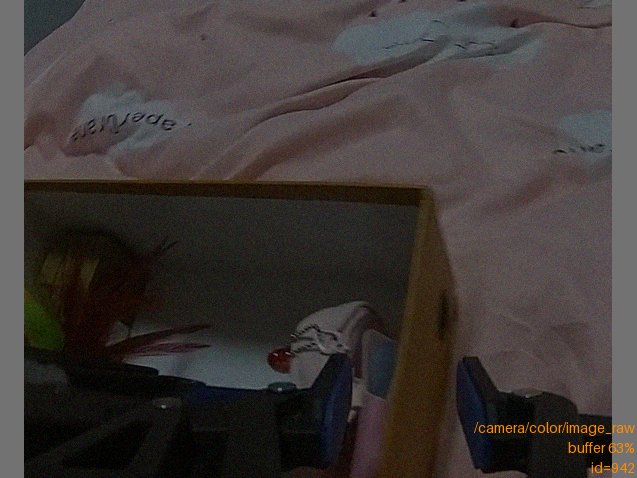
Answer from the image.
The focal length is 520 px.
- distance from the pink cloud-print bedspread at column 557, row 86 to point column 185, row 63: 40.4 centimetres
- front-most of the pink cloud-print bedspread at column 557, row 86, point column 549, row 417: point column 549, row 417
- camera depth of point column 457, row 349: 27.7 centimetres
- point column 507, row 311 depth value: 27.3 centimetres
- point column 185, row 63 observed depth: 57.0 centimetres
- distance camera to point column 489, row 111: 46.0 centimetres
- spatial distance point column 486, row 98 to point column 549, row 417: 43.7 centimetres
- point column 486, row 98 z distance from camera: 47.2 centimetres
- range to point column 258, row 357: 31.9 centimetres
